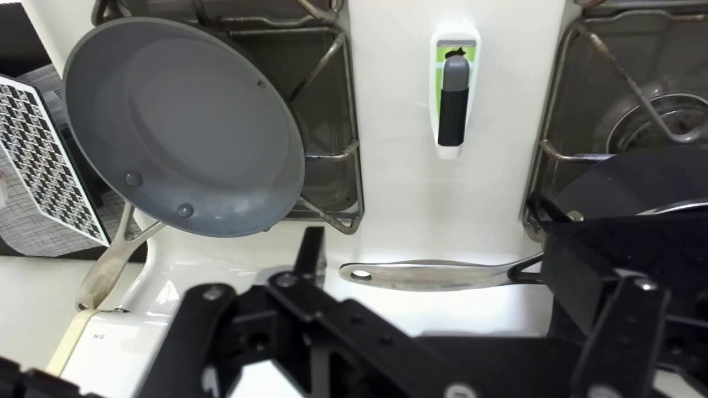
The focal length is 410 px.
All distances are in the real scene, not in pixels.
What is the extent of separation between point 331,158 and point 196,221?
0.515 ft

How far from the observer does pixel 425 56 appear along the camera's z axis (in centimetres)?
34.7

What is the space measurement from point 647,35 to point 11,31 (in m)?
0.783

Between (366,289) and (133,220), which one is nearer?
(133,220)

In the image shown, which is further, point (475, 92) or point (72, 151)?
point (72, 151)

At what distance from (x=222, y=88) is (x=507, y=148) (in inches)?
10.62

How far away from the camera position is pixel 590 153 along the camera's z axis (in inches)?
14.04

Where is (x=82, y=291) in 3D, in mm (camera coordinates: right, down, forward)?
(-304, 101, 450)

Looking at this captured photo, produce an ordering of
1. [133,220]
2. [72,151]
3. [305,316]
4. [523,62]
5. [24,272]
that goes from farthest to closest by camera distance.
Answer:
1. [24,272]
2. [72,151]
3. [133,220]
4. [523,62]
5. [305,316]

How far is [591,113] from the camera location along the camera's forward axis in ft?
1.212

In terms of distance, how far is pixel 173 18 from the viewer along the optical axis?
354 millimetres

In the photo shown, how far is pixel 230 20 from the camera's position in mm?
351

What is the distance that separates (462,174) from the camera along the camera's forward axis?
41.6 cm

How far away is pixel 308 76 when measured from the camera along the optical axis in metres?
0.337

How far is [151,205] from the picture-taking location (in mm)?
404

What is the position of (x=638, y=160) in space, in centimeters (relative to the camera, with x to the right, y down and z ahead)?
(22.1, -3.2, 31.8)

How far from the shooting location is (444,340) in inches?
3.66

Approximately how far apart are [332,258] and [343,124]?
190mm

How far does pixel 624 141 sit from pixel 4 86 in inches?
31.08

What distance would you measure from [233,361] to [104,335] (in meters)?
0.446

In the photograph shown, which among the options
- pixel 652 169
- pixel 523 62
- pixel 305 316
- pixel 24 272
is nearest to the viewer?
pixel 305 316

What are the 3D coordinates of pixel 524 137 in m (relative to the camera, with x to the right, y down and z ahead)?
(0.157, -0.059, 0.380)

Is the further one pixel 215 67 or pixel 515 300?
pixel 515 300
